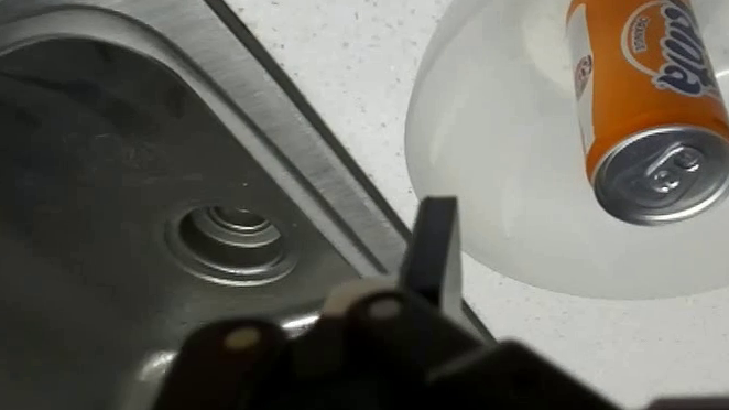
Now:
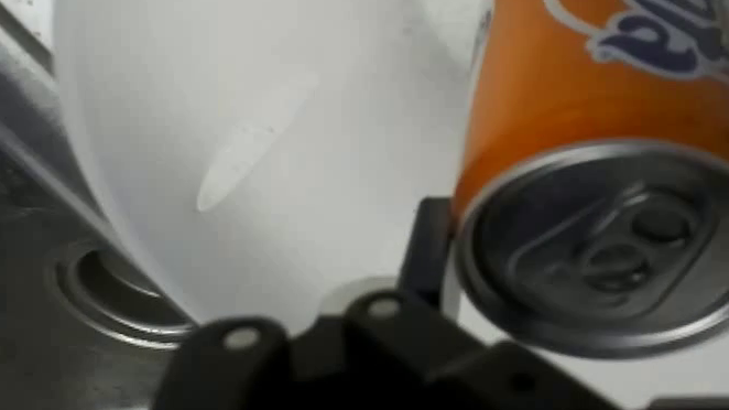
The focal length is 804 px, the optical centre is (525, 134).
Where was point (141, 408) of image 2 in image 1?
hidden
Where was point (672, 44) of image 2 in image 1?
[689, 79]
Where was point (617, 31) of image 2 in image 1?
[664, 73]
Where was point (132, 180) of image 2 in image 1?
[417, 149]
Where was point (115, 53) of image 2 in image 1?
[429, 90]
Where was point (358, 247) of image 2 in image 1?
[493, 184]
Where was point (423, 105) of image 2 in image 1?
[520, 99]
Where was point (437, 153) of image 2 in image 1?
[527, 128]
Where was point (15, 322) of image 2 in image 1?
[124, 270]
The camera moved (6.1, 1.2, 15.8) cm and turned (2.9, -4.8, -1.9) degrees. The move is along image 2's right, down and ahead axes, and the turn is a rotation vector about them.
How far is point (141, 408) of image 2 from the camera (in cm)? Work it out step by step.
In image 1: hidden, so can't triangulate
Depth by eye: about 60.2 cm
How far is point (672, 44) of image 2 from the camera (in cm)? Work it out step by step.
In image 1: (689, 79)
Lens distortion: small
Without the rotation = (689, 79) rotated by (-2.9, 4.8, 1.9) degrees = (761, 126)
Disparity in x = 761 - 672 = 89 px
Pixels from centre = 761 - 525 = 236 px
Depth = (focal length * move right - pixels from centre * move ahead) / disparity = (804 * 6.1 - 236 * 15.8) / 89 = (4904.4 - 3728.8) / 89 = 1175.6 / 89 = 13.2 cm
